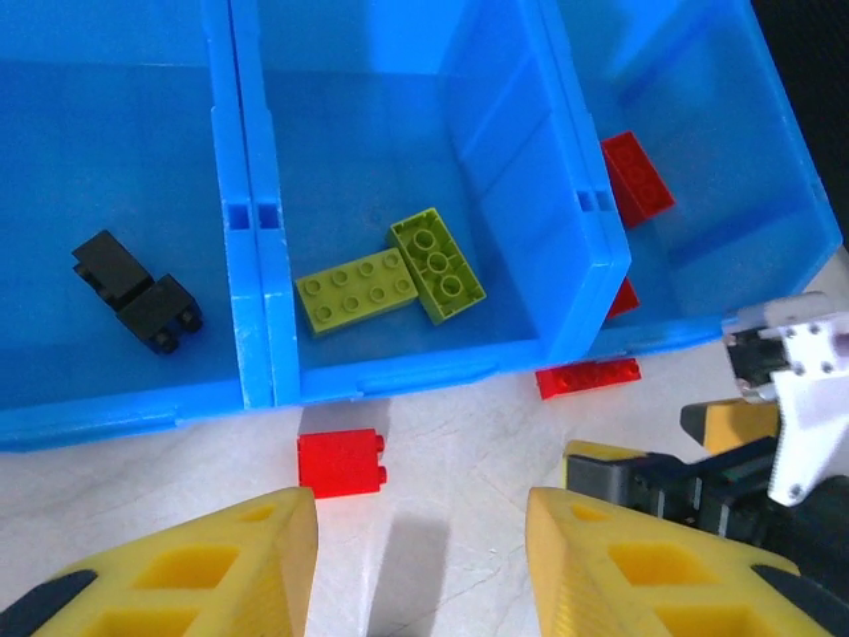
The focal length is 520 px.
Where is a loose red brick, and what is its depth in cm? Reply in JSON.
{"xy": [341, 462], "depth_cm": 25.9}
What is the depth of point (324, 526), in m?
0.278
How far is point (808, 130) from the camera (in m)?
0.417
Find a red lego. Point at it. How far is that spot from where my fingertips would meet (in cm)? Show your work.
Where the fingertips would meet: at (421, 517), depth ~ 9.3 cm
Red lego: at (637, 177), depth ~ 37.1 cm
Forward = object depth - fingertip depth = 37.1 - 9.3 = 27.8 cm
Right of the fingertips ~ 15.7 cm
Down from the fingertips ~ -13.8 cm
Total distance = sqrt(forward**2 + right**2 + down**2) = sqrt(27.8**2 + 15.7**2 + (-13.8)**2) = 34.8 cm
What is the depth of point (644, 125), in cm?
39.4
